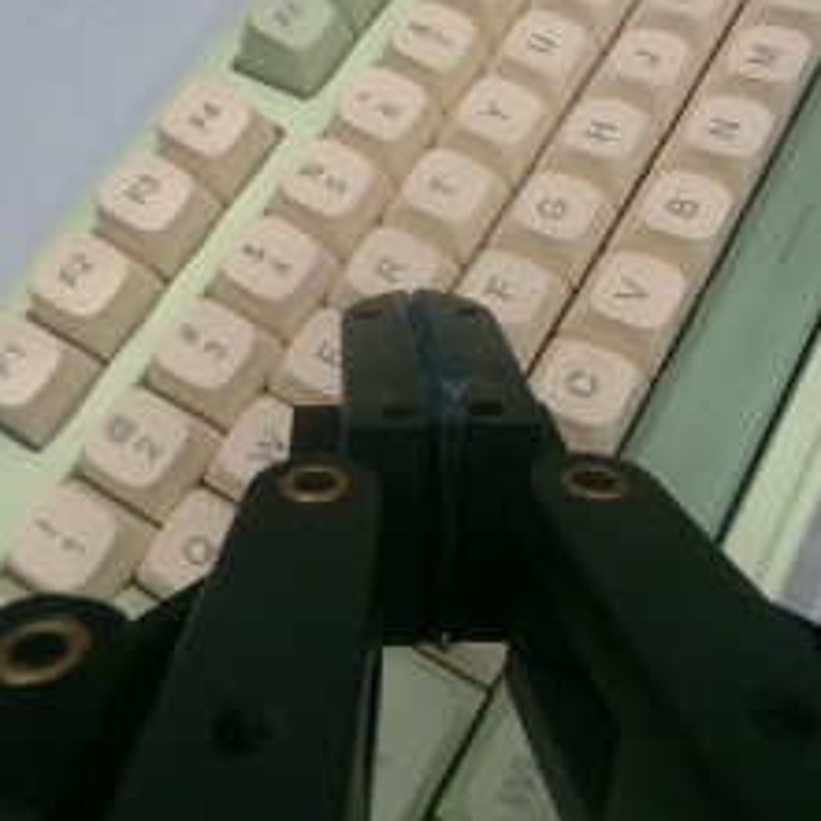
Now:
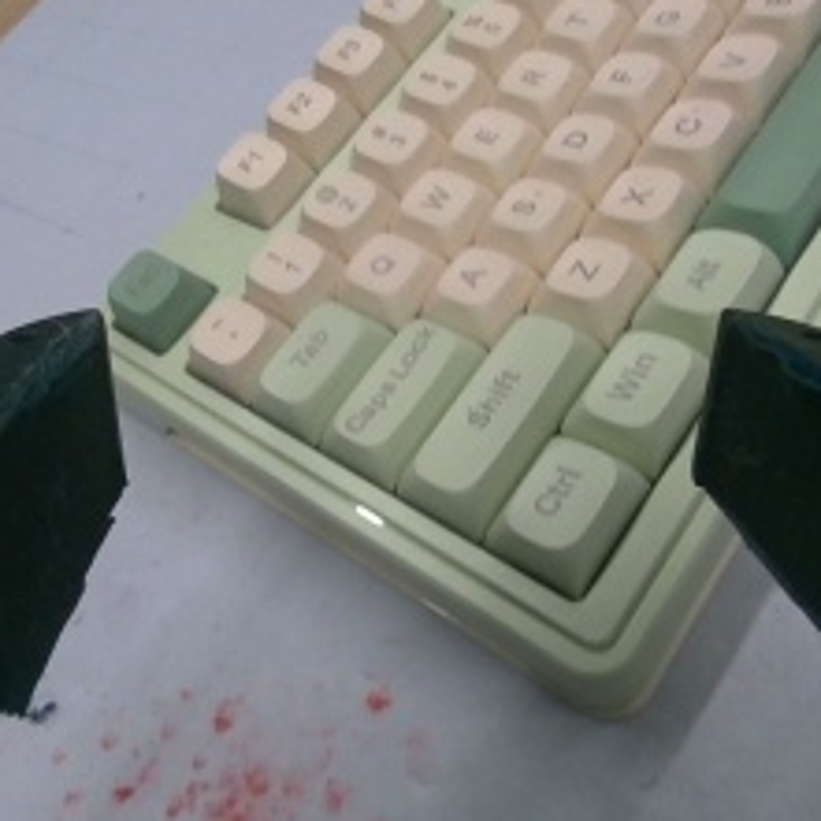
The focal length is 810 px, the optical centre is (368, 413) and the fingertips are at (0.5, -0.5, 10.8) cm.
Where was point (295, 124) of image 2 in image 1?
[70, 303]
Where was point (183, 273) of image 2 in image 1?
out of view
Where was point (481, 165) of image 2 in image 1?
[319, 395]
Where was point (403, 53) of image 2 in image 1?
[217, 195]
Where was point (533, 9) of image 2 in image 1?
[387, 162]
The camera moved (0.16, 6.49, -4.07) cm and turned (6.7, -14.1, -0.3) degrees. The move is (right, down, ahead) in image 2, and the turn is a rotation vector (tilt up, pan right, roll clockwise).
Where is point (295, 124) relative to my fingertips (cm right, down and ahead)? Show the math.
Match in image 1: (70, 303)
Lens distortion: small
Without the rotation = (70, 303) rotated by (-6.7, 14.1, 0.3) degrees = (284, 401)
Parallax in y = 401 - 124 = 277 px
Pixels from centre = 401 - 413 = -12 px
Depth = (focal length * move down - pixels from centre * move ahead) / parallax = (810 * 6.49 - (-12) * (-4.07)) / 277 = (5256.9 - 48.84) / 277 = 5208.06 / 277 = 18.8 cm
Right of the camera = (x - centre x) * depth / focal length = (295 - 368) * 18.8 / 810 = -1.7 cm
Down from the camera = (y - centre y) * depth / focal length = (124 - 413) * 18.8 / 810 = -6.7 cm
From the fingertips = (right, down, depth) - fingertips = (-1.7, -6.7, 18.8) - (0.5, -0.5, 10.8) = (-2.2, -6.2, 8.0) cm
Between the fingers? no
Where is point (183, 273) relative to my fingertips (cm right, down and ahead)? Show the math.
Match in image 1: out of view, so can't triangulate
Depth by eye: about 17.6 cm
Right of the camera = (x - centre x) * depth / focal length = (183 - 368) * 17.6 / 810 = -4.0 cm
Down from the camera = (y - centre y) * depth / focal length = (273 - 413) * 17.6 / 810 = -3.0 cm
From the fingertips = (right, down, depth) - fingertips = (-4.0, -3.0, 17.6) - (0.5, -0.5, 10.8) = (-4.5, -2.5, 6.8) cm
Between the fingers? no
